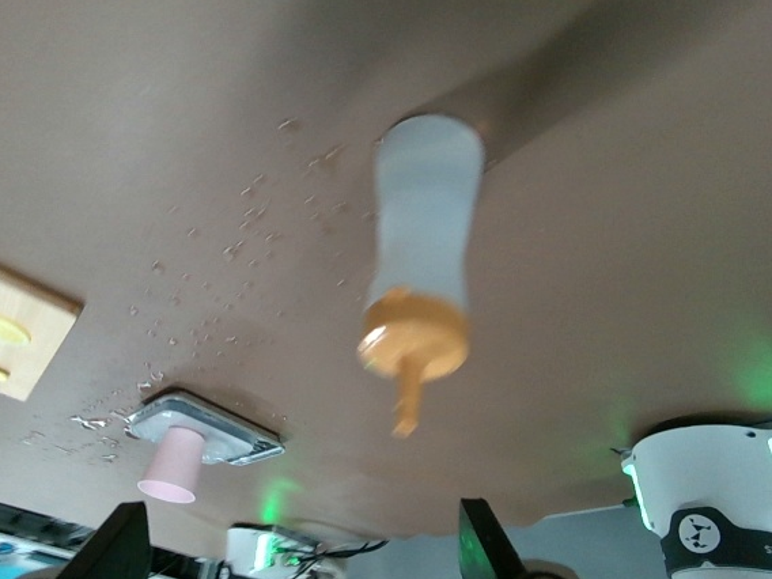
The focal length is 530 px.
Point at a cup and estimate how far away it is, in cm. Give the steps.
Location: (176, 465)
Edge pixels: (164, 500), (178, 426)
Span in pixels = √((178 - 164)² + (500 - 426)²) = 75 px
Actual span ≈ 9.7 cm
Distance = focal length · actual span / span in pixels = 530 · 9.7 / 75 = 68.5 cm
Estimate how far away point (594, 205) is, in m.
0.369
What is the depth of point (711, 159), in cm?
32.6
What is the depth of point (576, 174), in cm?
35.0
